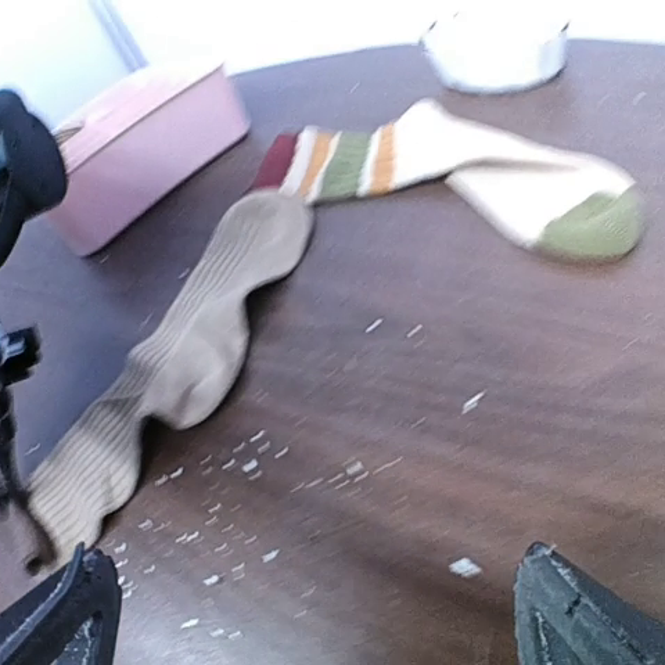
Input: Based on this wrist cam shot, is the tan-brown ribbed sock left of where the TCP is now?
Output: yep
Input: How far forward until the jaws are level with the tan-brown ribbed sock in centimeters? Use a full sentence.
Output: The axial distance from the jaws to the tan-brown ribbed sock is 16.6 centimeters.
